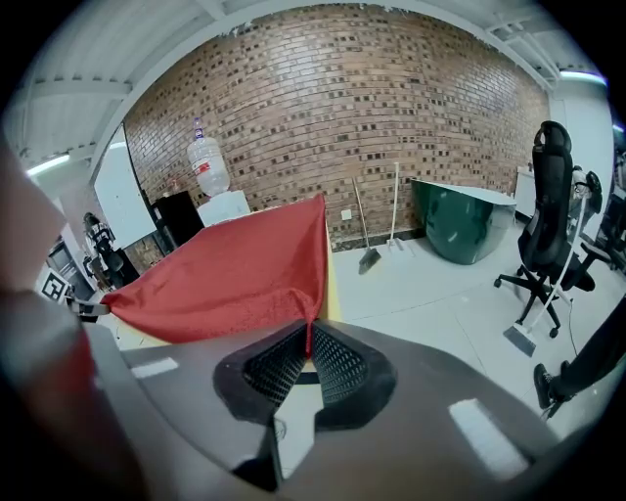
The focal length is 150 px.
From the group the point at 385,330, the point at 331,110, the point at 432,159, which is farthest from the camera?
the point at 432,159

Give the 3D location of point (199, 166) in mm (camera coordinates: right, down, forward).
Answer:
(-801, -576, 836)

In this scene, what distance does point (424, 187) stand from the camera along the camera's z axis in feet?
3.103

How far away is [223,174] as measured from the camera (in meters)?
0.979

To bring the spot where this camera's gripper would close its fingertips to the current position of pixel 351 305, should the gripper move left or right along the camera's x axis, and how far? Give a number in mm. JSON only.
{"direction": "right", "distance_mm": 291}

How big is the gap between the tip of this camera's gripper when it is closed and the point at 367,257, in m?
1.227

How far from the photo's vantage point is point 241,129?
38.84 inches

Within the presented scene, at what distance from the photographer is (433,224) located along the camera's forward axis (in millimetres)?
1026

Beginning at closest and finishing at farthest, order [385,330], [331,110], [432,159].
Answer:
1. [385,330]
2. [331,110]
3. [432,159]

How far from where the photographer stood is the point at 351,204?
51.56 inches

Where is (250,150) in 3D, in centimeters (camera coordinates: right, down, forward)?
(-51.1, -82.7, 108.3)

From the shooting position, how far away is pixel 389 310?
0.862 meters

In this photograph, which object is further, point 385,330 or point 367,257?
point 367,257

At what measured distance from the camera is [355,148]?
1057mm

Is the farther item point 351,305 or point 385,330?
point 351,305

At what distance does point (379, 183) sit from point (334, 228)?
23.43 inches

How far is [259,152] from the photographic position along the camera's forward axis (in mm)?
1094

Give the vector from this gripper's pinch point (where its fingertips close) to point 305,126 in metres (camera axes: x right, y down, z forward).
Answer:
(-0.034, -1.008, 0.880)

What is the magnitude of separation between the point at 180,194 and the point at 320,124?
1456mm

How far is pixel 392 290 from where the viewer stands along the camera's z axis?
990 mm

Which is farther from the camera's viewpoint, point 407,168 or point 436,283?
point 407,168

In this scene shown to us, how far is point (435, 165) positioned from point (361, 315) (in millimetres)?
1495

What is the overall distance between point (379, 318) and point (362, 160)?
120.9 centimetres

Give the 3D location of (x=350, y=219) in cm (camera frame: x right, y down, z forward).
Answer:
(38.4, -26.5, 139.1)

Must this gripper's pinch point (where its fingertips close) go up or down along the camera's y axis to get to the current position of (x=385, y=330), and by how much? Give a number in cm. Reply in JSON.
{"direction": "down", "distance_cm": 44.1}

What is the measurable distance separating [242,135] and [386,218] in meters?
1.532

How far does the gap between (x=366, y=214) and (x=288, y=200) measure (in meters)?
0.752
